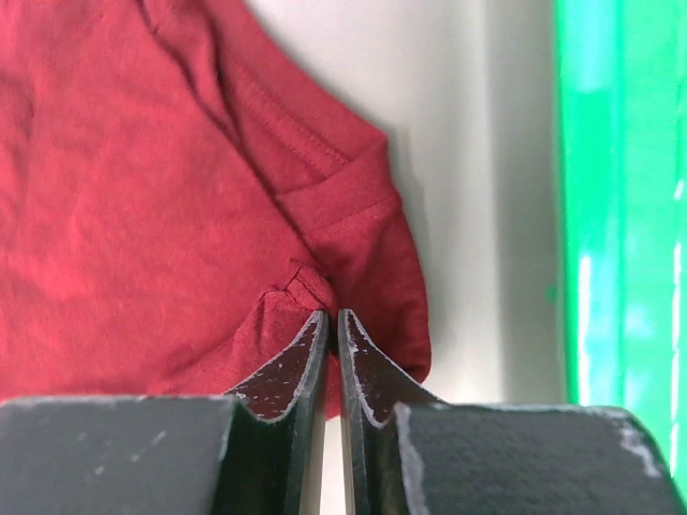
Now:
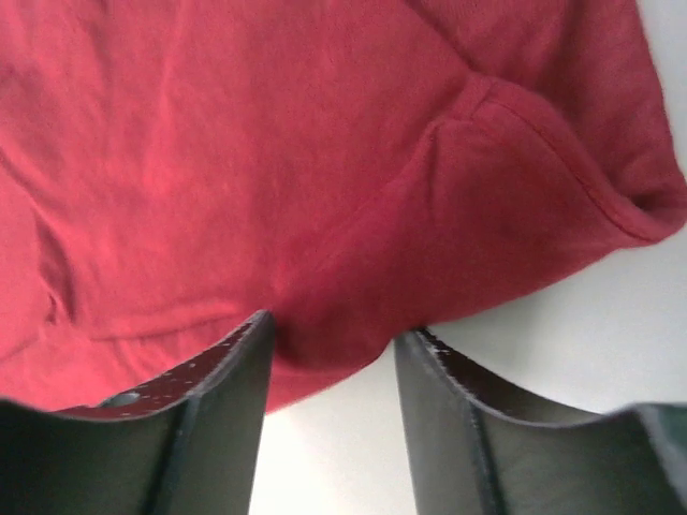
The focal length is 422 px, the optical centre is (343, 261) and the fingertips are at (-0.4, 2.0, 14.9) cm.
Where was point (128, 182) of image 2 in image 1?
[29, 278]
